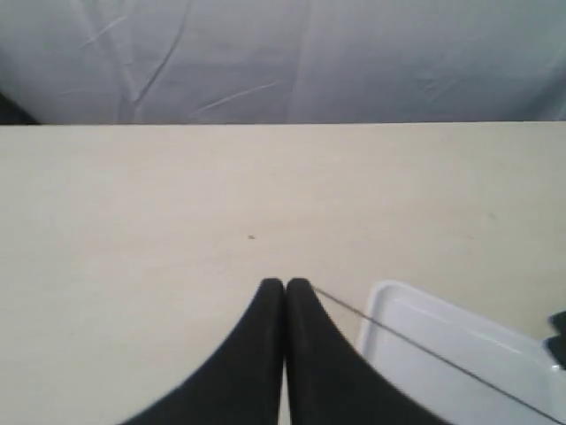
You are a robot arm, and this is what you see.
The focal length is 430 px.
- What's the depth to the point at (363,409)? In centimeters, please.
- 6.2 centimeters.
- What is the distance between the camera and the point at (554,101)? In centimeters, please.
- 88.2 centimeters.
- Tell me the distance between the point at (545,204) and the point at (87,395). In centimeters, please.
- 60.0 centimeters.
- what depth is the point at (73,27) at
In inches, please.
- 23.2 inches.
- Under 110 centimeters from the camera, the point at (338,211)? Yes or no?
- Yes.
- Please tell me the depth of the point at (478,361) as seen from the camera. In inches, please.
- 16.1 inches.
